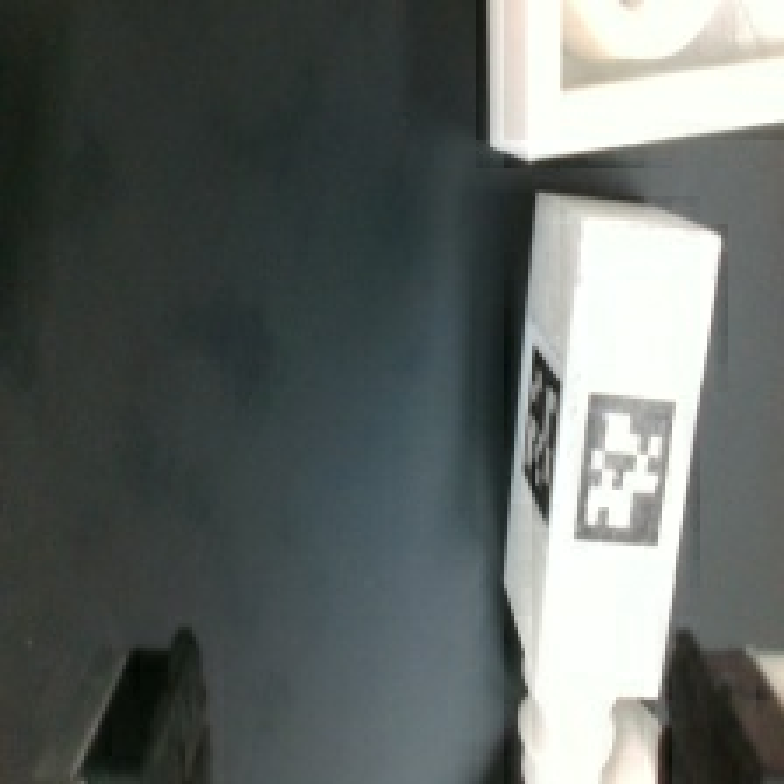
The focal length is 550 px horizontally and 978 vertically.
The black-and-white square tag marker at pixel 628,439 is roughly 2 centimeters across.
